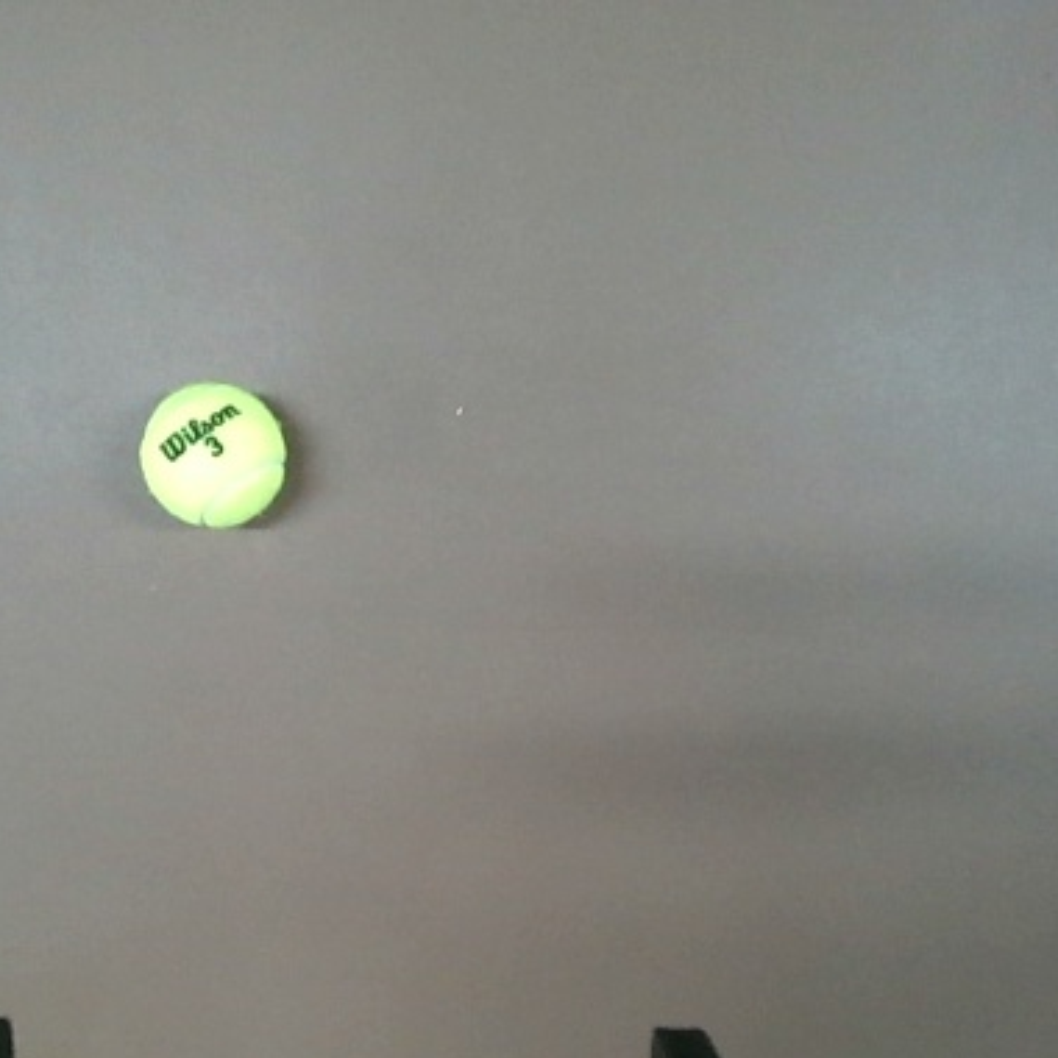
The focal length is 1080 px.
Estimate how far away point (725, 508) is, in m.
0.558
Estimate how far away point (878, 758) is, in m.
0.582
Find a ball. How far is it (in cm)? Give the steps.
Pixel: (215, 446)
Edge pixels: (140, 455), (285, 455)
Span in pixels = 285 − 140 = 145 px
Actual span ≈ 6.8 cm
Depth = focal length × actual span ÷ span in pixels = 1080 × 6.8 ÷ 145 = 50.6 cm
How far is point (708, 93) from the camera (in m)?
0.519
